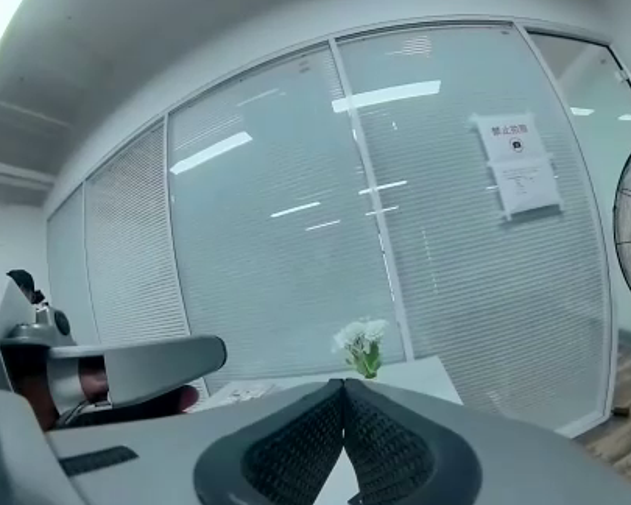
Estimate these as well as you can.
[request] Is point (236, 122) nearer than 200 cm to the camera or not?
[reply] yes
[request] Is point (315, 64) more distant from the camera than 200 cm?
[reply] no
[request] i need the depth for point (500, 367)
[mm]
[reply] 773 mm
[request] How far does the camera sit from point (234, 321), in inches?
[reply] 43.4 in
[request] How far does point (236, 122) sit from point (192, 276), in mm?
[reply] 842 mm
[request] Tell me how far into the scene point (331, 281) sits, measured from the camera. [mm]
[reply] 987 mm
